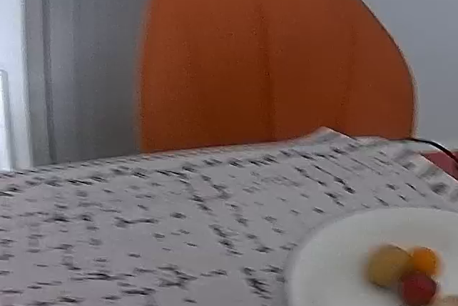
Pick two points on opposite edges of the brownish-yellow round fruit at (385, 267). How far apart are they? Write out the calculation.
Real size ≈ 2.8 cm
Edges: (376, 285), (396, 246)
Size in pixels = √((396 − 376)² + (285 − 246)²) = 44 px
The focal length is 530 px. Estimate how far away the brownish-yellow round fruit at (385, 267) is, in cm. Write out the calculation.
Distance from the camera = focal length × real size / size in pixels = 530 × 2.8 / 44 = 33.7 cm
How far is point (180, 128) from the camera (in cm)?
68.2
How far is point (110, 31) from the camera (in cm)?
156.3
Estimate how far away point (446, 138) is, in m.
1.203
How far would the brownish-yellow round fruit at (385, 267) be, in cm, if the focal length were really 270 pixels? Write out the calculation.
Distance from the camera = focal length × real size / size in pixels = 270 × 2.8 / 44 = 17.2 cm
